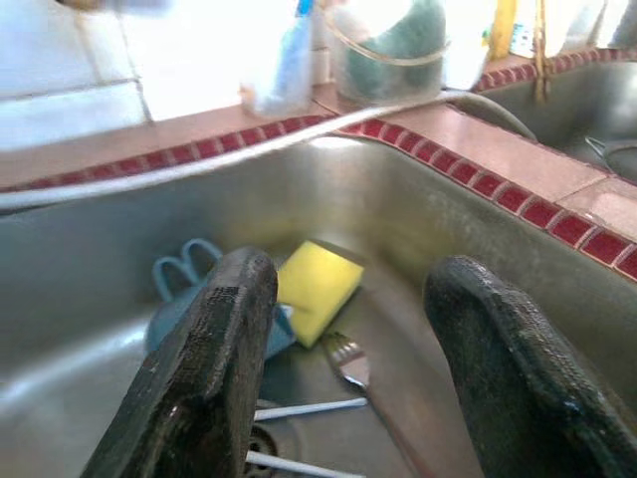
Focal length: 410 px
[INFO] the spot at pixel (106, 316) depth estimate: 0.325 meters
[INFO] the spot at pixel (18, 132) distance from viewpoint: 0.308 meters
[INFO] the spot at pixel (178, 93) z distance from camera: 0.355 meters
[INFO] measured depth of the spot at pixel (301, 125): 0.347 meters
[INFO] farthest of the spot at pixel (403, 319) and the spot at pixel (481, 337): The spot at pixel (403, 319)
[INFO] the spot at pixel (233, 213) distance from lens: 0.341 meters
